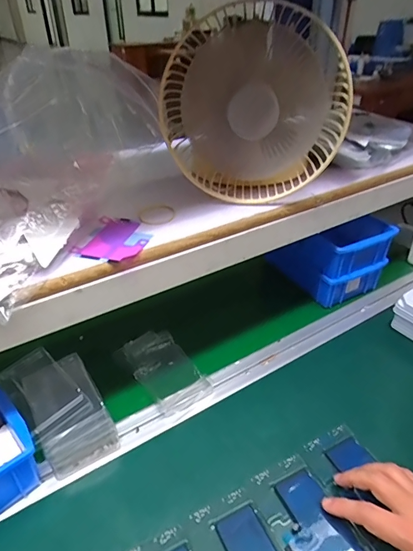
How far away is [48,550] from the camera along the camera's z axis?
0.376 metres

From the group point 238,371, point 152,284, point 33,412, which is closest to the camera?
point 33,412

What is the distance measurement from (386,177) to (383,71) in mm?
2248

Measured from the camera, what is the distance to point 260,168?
495 mm

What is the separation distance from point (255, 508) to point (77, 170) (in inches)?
15.88

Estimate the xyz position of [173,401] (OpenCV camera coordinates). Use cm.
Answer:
(-4.3, 16.5, 51.7)

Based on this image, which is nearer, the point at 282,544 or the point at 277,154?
the point at 282,544

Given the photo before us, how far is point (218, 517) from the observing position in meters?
0.394

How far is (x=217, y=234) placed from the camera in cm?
43.4

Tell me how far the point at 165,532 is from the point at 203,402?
16.0 centimetres

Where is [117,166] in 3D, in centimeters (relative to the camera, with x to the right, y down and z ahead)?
(-10.2, -12.6, 45.6)

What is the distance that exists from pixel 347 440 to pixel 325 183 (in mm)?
377

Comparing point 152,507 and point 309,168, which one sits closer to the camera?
point 152,507

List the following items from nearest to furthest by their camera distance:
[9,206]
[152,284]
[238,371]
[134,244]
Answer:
1. [9,206]
2. [134,244]
3. [238,371]
4. [152,284]

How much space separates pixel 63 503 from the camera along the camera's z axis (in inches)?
16.22

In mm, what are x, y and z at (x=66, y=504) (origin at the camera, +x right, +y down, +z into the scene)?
(-145, 238, 411)

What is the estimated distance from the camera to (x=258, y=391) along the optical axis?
0.526 metres

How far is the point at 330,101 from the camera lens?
1.390 ft

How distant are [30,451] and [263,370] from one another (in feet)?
1.004

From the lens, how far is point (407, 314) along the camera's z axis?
59.3 centimetres

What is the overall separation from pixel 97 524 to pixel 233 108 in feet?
1.466

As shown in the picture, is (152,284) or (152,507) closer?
(152,507)

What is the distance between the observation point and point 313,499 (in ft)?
1.343
